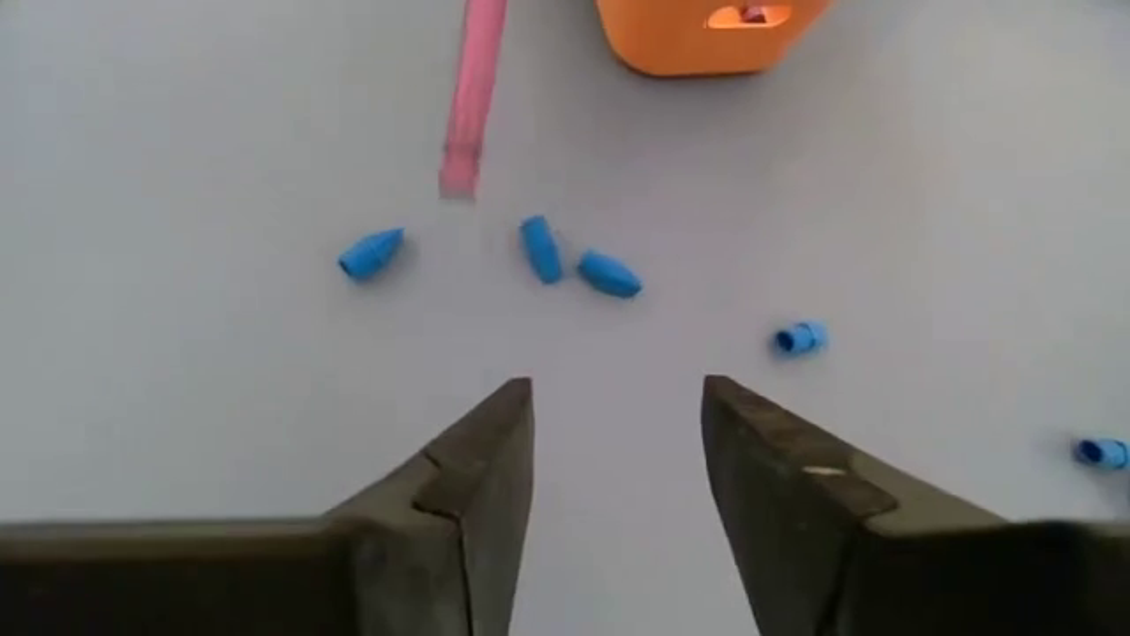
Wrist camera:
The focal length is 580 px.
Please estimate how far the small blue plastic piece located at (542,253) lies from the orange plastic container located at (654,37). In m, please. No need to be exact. 0.10 m
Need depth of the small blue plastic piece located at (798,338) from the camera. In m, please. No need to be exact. 0.22 m
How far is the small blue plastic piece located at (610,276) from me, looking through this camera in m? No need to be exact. 0.21 m
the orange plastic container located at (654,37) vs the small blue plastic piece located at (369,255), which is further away the orange plastic container
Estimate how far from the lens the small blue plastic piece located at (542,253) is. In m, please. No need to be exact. 0.21 m
